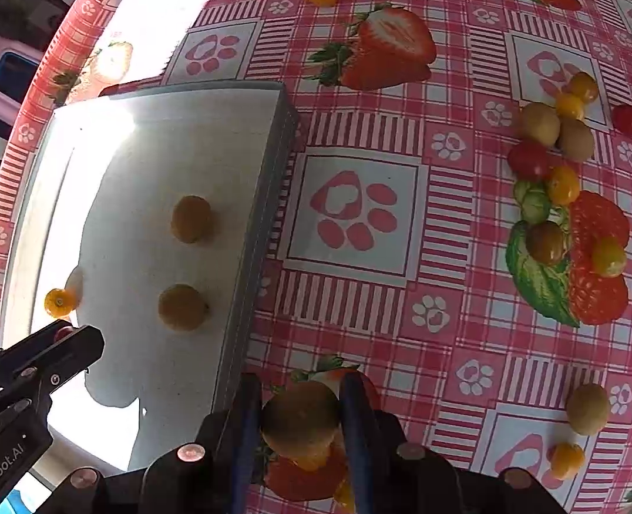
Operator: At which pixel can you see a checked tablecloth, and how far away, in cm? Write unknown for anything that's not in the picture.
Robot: (424,275), 18.0 cm
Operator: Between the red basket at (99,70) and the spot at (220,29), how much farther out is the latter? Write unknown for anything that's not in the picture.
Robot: unknown
